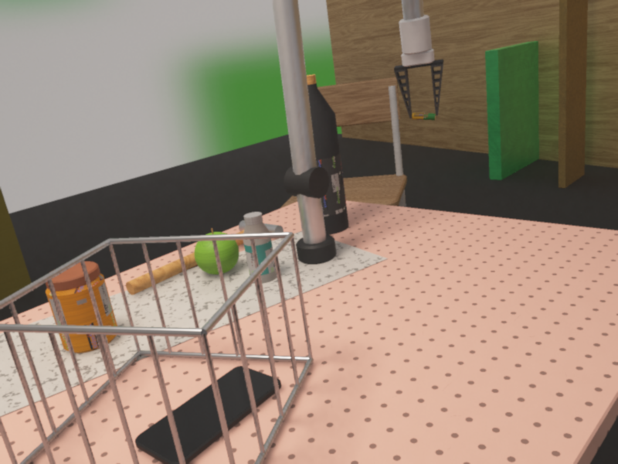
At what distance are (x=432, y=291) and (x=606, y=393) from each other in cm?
29.8

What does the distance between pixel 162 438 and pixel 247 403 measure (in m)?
0.09

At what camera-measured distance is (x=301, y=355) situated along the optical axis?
688mm

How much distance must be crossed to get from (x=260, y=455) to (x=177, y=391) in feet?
0.58

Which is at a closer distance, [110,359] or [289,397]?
[289,397]

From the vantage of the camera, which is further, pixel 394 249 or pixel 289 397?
pixel 394 249

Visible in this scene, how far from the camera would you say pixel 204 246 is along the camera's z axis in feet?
3.12

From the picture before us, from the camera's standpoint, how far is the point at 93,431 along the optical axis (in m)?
0.60

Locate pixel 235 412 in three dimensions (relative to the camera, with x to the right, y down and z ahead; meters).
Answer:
(-0.077, 0.191, 0.578)

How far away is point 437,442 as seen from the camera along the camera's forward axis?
0.51m

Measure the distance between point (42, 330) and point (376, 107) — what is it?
1896 millimetres

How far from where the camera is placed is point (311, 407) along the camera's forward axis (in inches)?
23.00

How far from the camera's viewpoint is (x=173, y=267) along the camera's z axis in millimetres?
995

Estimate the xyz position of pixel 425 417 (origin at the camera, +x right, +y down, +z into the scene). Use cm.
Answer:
(11.6, 18.4, 54.5)

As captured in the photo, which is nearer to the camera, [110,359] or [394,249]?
[110,359]

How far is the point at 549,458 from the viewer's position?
1.548 ft

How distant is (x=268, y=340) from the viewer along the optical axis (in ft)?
1.76
